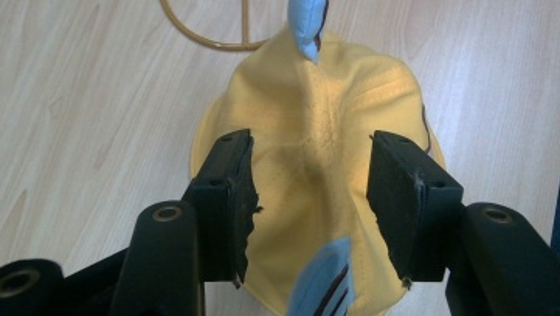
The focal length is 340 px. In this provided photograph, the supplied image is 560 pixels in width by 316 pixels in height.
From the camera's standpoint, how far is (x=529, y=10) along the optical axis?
0.889 ft

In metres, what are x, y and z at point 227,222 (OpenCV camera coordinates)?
(-0.012, 0.015, 0.078)

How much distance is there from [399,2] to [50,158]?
12.93 inches

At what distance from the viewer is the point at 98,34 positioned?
0.30 metres

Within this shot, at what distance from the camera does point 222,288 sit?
25.6 centimetres

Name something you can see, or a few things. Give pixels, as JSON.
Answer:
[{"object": "hat", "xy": [317, 130]}]

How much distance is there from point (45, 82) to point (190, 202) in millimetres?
305

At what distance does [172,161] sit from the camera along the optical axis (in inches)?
10.96

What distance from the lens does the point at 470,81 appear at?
0.27 m

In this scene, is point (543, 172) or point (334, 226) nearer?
point (334, 226)

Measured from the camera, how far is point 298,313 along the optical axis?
12.7 centimetres

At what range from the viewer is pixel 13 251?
0.28 meters

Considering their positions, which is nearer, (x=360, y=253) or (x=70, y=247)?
(x=360, y=253)

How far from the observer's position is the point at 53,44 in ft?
1.01

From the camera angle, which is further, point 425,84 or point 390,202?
point 425,84

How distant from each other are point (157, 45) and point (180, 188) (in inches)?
5.15

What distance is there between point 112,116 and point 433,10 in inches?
11.39

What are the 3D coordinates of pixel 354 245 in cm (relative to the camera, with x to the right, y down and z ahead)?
(3.1, 3.7, 14.3)
